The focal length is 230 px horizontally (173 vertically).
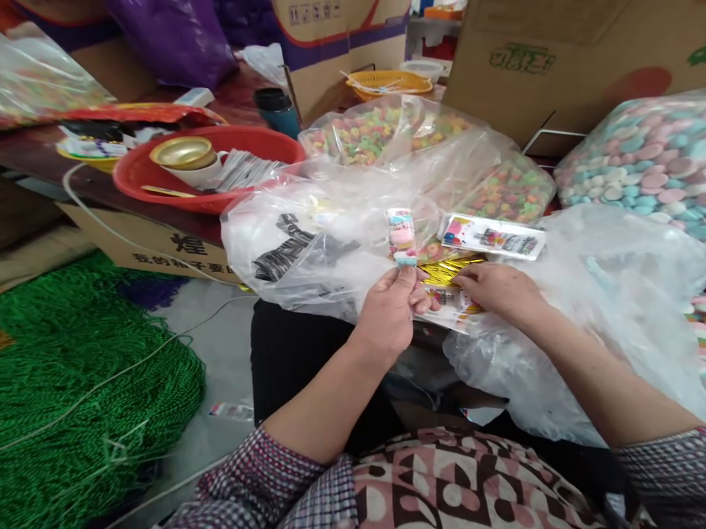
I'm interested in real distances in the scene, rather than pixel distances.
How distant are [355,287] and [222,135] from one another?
0.50 metres

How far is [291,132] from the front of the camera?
1.806 ft

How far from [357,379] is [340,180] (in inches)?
13.91

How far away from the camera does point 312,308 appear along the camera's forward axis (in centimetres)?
27.7

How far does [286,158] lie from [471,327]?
1.750 ft

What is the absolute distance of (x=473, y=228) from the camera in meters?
0.32

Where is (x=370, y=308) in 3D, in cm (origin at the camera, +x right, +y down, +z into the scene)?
(1.9, 5.8, 22.7)

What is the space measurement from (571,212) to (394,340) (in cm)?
34.5

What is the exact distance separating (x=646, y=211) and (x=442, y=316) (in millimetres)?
387

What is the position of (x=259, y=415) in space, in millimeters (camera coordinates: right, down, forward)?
(-105, 234, 291)

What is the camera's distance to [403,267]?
9.68 inches

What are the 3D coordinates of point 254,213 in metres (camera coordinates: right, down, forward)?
(-0.120, -0.086, 0.318)

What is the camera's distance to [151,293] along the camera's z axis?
1.14 m

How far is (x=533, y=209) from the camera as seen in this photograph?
0.35 m

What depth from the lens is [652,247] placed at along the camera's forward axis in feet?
0.64

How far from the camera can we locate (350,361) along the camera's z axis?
0.22 meters

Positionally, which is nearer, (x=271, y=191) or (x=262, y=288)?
(x=262, y=288)

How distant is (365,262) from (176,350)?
3.414 feet

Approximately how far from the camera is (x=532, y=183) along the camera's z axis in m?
0.37
